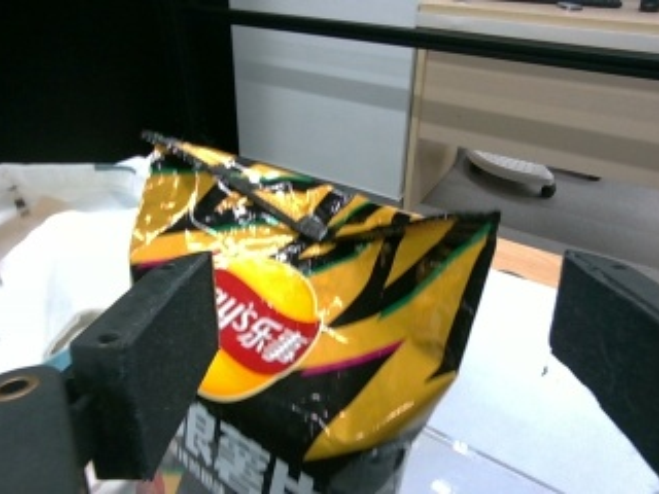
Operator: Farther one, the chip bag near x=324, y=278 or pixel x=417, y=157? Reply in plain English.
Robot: Farther: pixel x=417, y=157
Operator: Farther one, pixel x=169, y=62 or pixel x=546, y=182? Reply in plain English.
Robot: Farther: pixel x=546, y=182
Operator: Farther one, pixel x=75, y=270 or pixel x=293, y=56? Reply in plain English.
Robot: Farther: pixel x=293, y=56
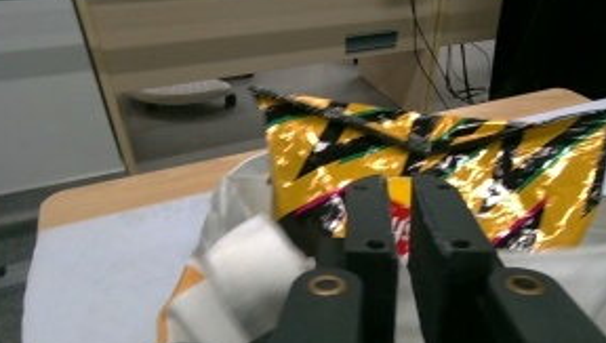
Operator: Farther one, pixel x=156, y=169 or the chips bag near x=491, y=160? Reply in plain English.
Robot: Farther: pixel x=156, y=169
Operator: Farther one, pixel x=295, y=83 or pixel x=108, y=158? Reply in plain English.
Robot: Farther: pixel x=295, y=83
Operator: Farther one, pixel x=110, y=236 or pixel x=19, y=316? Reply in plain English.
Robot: Farther: pixel x=19, y=316
